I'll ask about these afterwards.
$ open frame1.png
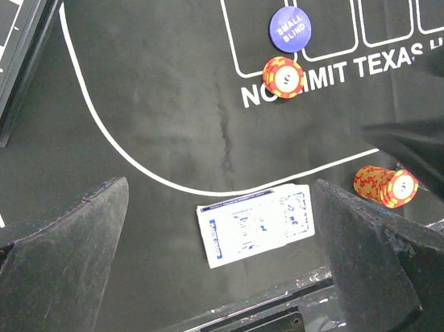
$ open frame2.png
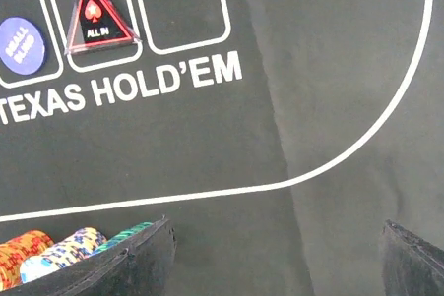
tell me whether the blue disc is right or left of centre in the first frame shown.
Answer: right
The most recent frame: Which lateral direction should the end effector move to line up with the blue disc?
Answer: left
